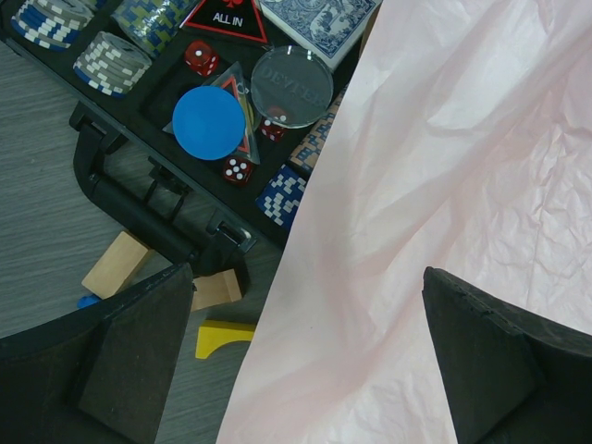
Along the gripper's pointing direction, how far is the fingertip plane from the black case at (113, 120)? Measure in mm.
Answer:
147mm forward.
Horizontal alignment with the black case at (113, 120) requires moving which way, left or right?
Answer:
Left!
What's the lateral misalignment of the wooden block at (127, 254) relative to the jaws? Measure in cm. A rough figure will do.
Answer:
About 14cm left, I think.
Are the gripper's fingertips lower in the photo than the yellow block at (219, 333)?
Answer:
No.
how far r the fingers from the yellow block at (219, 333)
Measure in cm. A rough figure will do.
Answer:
I'd put it at 18cm.
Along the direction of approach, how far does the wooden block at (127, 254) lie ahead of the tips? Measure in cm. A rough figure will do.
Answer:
The wooden block at (127, 254) is 9cm ahead.
